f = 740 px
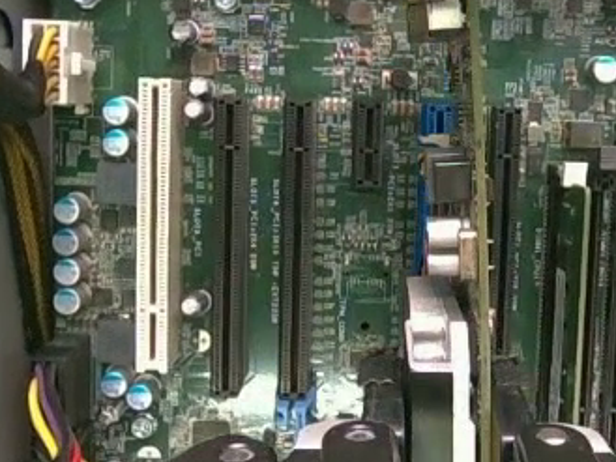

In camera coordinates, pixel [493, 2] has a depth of 21cm.
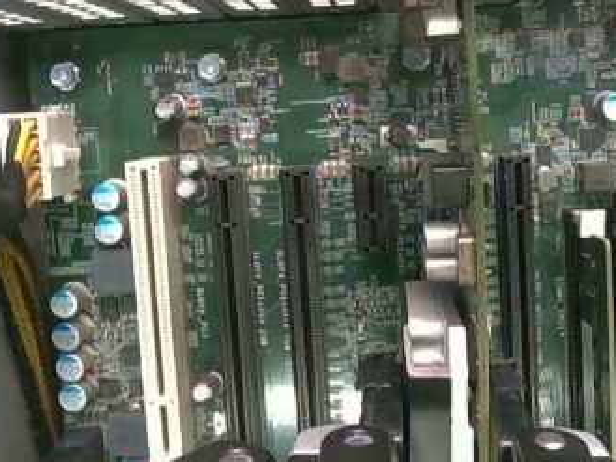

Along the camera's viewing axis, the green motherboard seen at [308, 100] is 21cm out.
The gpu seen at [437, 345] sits 14cm from the camera.
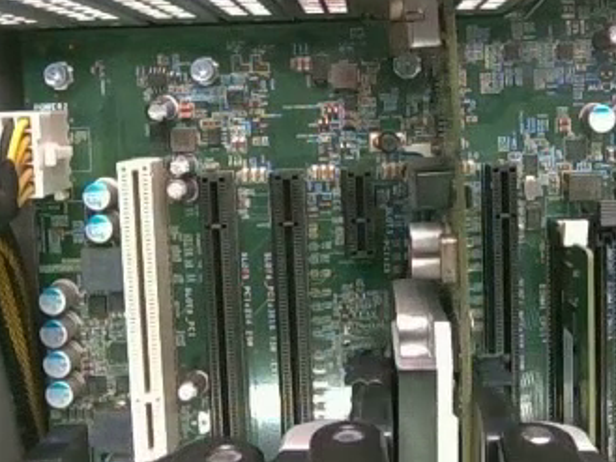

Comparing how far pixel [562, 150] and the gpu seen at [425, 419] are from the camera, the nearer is the gpu seen at [425, 419].
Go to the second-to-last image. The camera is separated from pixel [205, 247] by 22cm.
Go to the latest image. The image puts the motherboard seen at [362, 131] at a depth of 21cm.
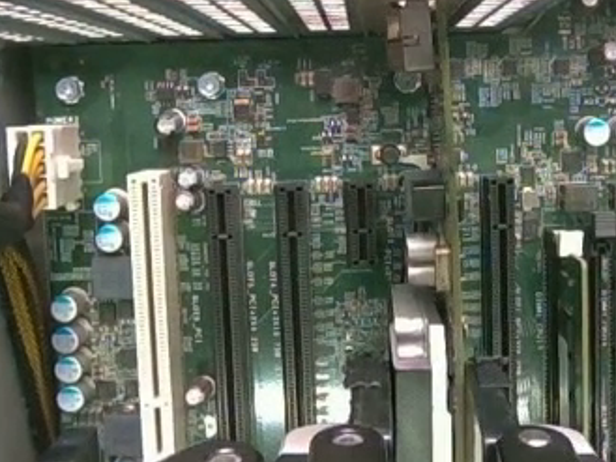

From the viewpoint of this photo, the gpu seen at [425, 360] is 15cm away.
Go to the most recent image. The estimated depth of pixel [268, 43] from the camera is 22cm.
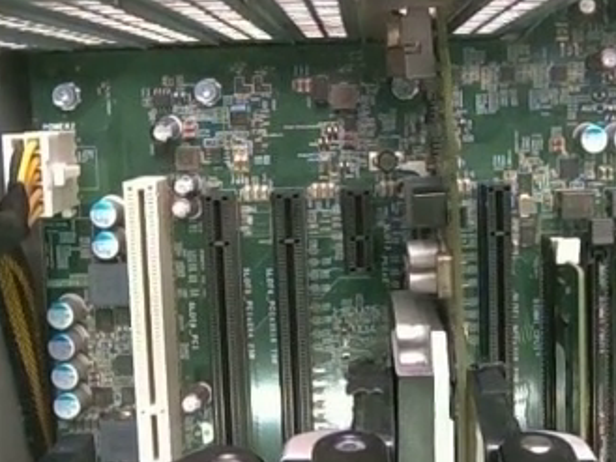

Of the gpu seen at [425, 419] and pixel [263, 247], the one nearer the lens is the gpu seen at [425, 419].
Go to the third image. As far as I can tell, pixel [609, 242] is 20cm from the camera.
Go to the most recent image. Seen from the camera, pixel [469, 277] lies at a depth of 22cm.
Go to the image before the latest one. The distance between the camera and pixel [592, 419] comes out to 23cm.
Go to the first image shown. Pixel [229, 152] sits 22cm from the camera.
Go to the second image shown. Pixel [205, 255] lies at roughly 22cm from the camera.
